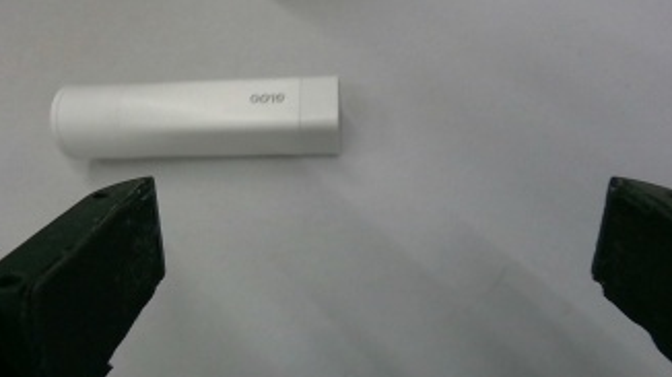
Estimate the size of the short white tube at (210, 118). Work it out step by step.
Actual size ≈ 8.8 cm
Endpoints: (50, 121), (338, 116)
Size in the image = √((338 − 50)² + (121 − 116)²) = 288 px
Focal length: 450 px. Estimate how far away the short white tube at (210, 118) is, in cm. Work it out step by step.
Depth = focal length × actual size ÷ size in the image = 450 × 8.8 ÷ 288 = 13.8 cm
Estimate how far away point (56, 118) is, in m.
0.136
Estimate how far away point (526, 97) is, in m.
0.152
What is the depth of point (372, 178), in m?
0.143
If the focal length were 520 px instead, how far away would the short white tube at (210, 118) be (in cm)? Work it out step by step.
Depth = focal length × actual size ÷ size in the image = 520 × 8.8 ÷ 288 = 15.9 cm
